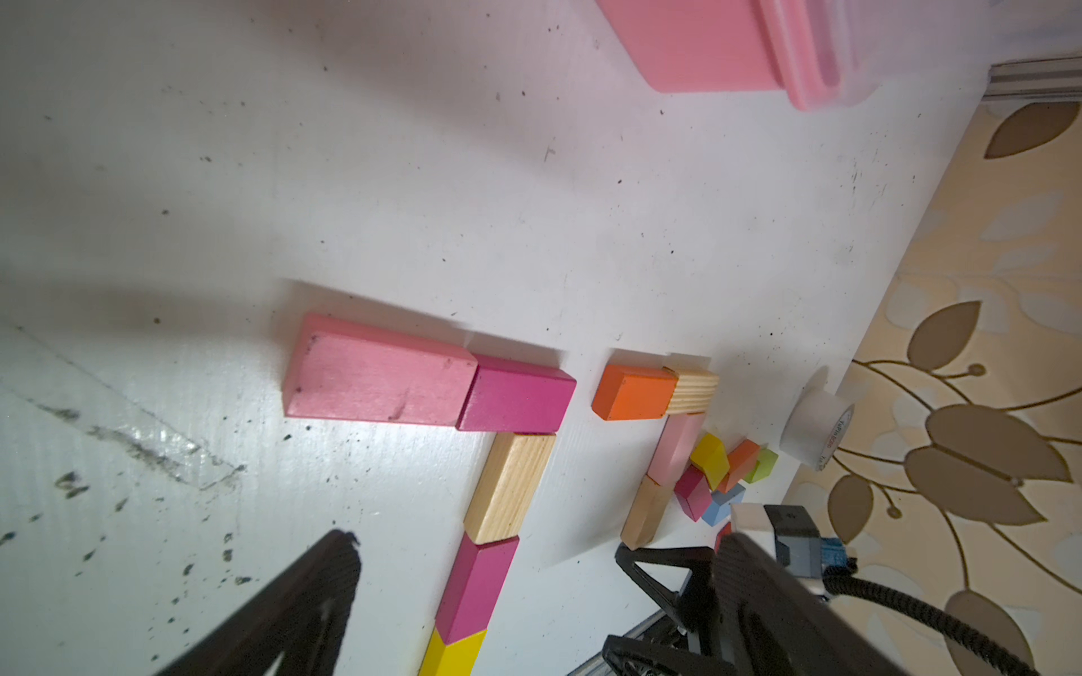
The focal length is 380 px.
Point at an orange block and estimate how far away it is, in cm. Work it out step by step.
Position in the image: (633, 395)
Opposite edges: (632, 419), (637, 367)
Apparent span = √((637 − 632)² + (419 − 367)²) = 52 px
True span ≈ 3.2 cm
Depth = focal length × true span / apparent span = 380 × 3.2 / 52 = 23.4 cm
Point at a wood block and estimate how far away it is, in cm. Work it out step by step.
Position in the image: (520, 454)
Opposite edges: (485, 543), (527, 434)
Apparent span = √((527 − 485)² + (543 − 434)²) = 117 px
True span ≈ 5.9 cm
Depth = focal length × true span / apparent span = 380 × 5.9 / 117 = 19.2 cm
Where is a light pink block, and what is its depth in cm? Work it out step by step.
Position in the image: (674, 449)
Opposite edges: (660, 485), (687, 414)
Apparent span = √((687 − 660)² + (485 − 414)²) = 76 px
True span ≈ 5.8 cm
Depth = focal length × true span / apparent span = 380 × 5.8 / 76 = 29.0 cm
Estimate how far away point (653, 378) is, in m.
0.236
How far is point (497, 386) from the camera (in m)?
0.161
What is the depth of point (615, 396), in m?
0.219
